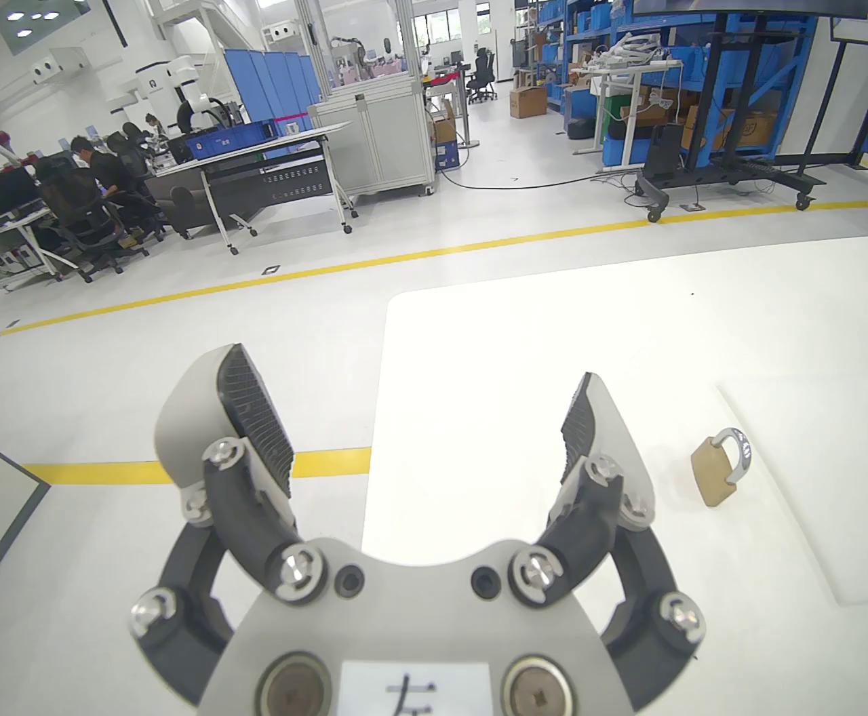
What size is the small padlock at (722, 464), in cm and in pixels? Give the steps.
Physical size ≈ 4.1 cm
Opposite edges: (708, 436), (735, 490)
Apparent size = sqrt((735 - 708)^2 + (490 - 436)^2) = 60 px
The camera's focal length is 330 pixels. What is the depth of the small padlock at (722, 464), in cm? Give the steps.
Depth = focal length * physical size / apparent size = 330 * 4.1 / 60 = 22.5 cm
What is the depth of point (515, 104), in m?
4.65
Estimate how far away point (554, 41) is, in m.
4.29
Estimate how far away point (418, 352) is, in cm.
41.1
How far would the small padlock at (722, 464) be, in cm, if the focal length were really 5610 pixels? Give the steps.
Depth = focal length * physical size / apparent size = 5610 * 4.1 / 60 = 383.3 cm
